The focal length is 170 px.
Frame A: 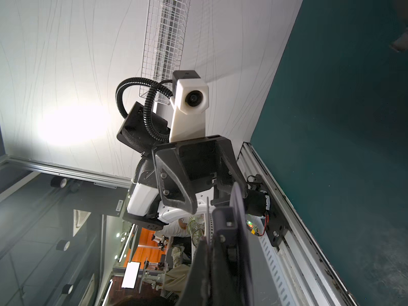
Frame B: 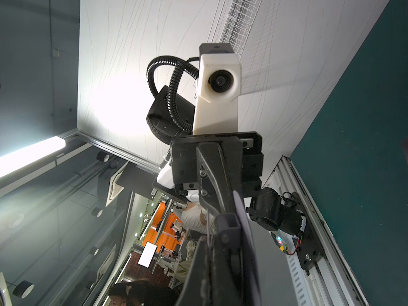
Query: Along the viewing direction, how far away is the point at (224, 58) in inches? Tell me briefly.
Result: The point at (224, 58) sits about 5.4 inches away.
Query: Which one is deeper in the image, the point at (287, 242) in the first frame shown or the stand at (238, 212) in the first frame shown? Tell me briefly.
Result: The point at (287, 242) in the first frame shown, it's more distant.
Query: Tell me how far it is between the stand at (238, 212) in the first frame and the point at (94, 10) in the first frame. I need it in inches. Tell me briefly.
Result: About 28.2 inches apart.
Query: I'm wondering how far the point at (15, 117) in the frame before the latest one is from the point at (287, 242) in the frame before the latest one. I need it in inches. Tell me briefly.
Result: The distance is about 39.9 inches.
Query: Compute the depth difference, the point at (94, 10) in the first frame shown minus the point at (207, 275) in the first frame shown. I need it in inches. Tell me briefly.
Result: The point at (94, 10) in the first frame shown is 18.3 inches farther back.
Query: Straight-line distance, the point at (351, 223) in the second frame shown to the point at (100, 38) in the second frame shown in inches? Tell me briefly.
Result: Looks like 37.3 inches.
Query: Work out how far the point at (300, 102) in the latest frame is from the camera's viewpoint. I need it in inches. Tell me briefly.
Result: I'd say 23.8 inches.
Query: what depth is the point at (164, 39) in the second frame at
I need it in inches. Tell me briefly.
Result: Around 24.4 inches.
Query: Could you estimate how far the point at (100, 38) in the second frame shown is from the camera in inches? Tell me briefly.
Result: About 26.5 inches from the camera.
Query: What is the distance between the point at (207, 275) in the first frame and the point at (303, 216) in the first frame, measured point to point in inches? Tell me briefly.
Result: approx 13.6 inches
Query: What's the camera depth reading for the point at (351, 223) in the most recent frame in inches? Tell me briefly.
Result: It's 13.0 inches away.
